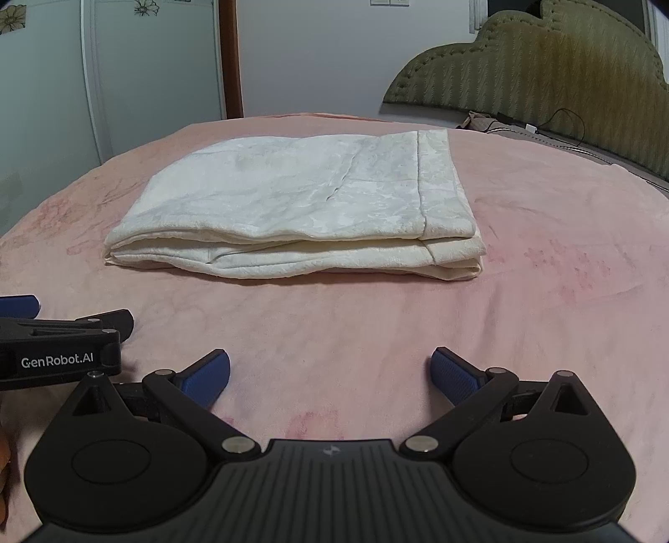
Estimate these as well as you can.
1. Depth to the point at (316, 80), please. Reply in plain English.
Somewhere near 127 cm.
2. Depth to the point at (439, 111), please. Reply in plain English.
Somewhere near 122 cm.
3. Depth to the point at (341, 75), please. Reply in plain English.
Somewhere near 123 cm.
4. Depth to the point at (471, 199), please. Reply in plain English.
Somewhere near 30 cm.
